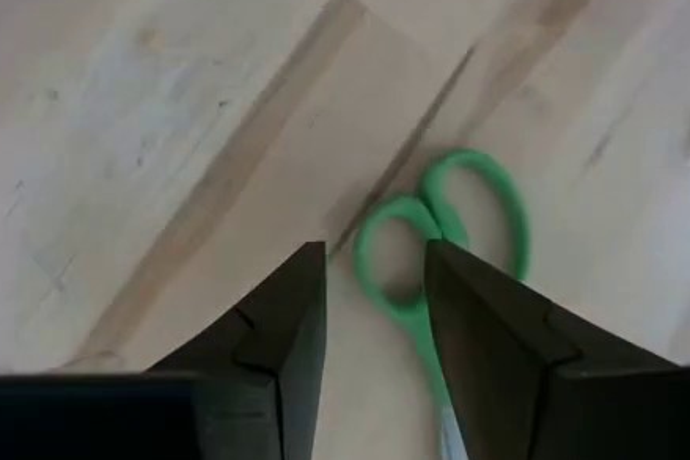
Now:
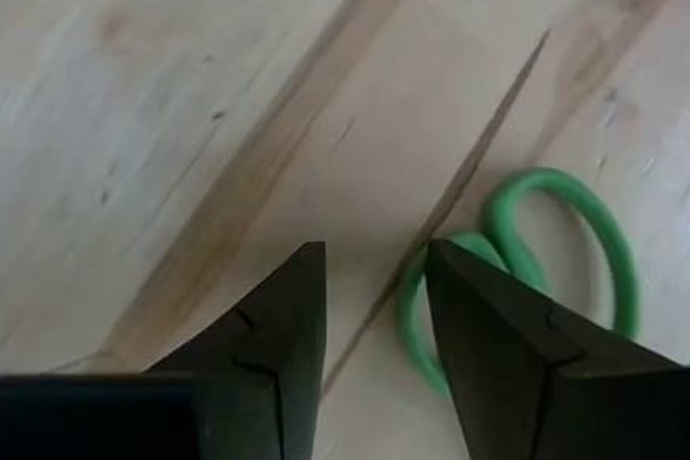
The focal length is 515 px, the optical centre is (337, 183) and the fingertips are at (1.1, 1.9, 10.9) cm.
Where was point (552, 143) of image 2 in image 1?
[478, 128]
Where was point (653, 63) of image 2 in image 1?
[561, 68]
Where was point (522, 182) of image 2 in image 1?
[452, 160]
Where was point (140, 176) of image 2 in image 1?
[165, 147]
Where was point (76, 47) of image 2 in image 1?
[119, 52]
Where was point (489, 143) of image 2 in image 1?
[426, 128]
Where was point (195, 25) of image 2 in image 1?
[206, 36]
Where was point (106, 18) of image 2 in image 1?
[140, 30]
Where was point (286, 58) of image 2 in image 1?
[273, 62]
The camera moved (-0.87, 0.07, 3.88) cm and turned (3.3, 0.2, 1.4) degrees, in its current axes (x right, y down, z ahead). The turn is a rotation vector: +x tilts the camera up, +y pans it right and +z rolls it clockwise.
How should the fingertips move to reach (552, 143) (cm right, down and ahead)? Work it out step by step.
Match in image 1: (478, 128)
Lens distortion: small
Without the rotation = (478, 128) rotated by (-3.3, -0.2, -1.4) degrees = (474, 155)
Parallax in x = 474 - 552 = -78 px
Pixels from centre = 474 - 337 = 137 px
Depth = (focal length * move right - pixels from centre * move ahead) / parallax = (515 * (-0.87) - 137 * 3.88) / (-78) = (-448.05 - 531.56) / (-78) = -979.61 / (-78) = 12.6 cm
Right of the camera = (x - centre x) * depth / focal length = (552 - 337) * 12.6 / 515 = 5.3 cm
Down from the camera = (y - centre y) * depth / focal length = (143 - 183) * 12.6 / 515 = -1.0 cm
From the fingertips = (right, down, depth) - fingertips = (5.3, -1.0, 12.6) - (1.1, 1.9, 10.9) = (4.2, -2.9, 1.7) cm
Would closing now pinch that exact spot? no
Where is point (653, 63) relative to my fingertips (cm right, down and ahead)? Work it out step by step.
Match in image 1: (561, 68)
Lens distortion: small
Without the rotation = (561, 68) rotated by (-3.3, -0.2, -1.4) degrees = (554, 94)
Parallax in x = 554 - 653 = -99 px
Pixels from centre = 554 - 337 = 217 px
Depth = (focal length * move right - pixels from centre * move ahead) / parallax = (515 * (-0.87) - 217 * 3.88) / (-99) = (-448.05 - 841.96) / (-99) = -1290.01 / (-99) = 13.0 cm
Right of the camera = (x - centre x) * depth / focal length = (653 - 337) * 13.0 / 515 = 8.0 cm
Down from the camera = (y - centre y) * depth / focal length = (63 - 183) * 13.0 / 515 = -3.0 cm
From the fingertips = (right, down, depth) - fingertips = (8.0, -3.0, 13.0) - (1.1, 1.9, 10.9) = (6.9, -4.9, 2.1) cm
Would closing now pinch that exact spot? no
